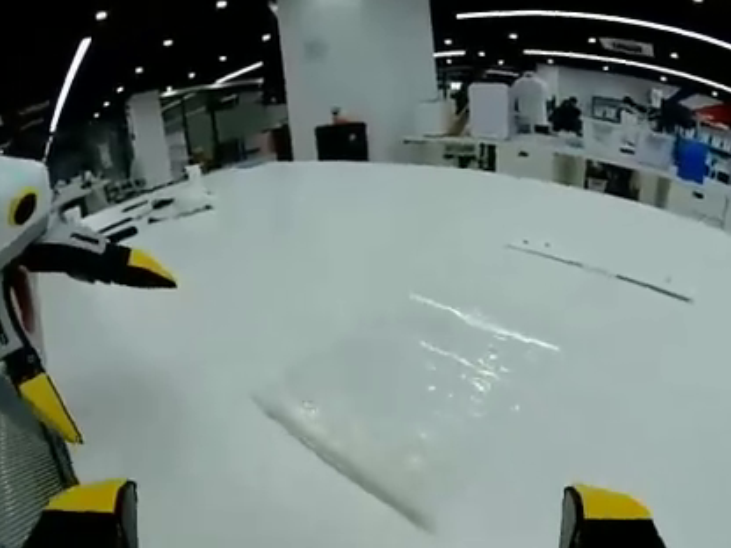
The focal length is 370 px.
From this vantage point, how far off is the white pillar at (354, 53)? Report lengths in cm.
Somewhere near 247.2 centimetres.
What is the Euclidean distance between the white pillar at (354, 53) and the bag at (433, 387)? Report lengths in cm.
Roughly 283.1 centimetres.
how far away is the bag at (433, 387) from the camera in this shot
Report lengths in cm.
Maybe 27.2 centimetres.
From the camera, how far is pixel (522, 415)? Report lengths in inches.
About 9.2 inches.
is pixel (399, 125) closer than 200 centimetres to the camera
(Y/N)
N
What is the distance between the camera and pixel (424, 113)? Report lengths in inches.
I'd say 98.9 inches.
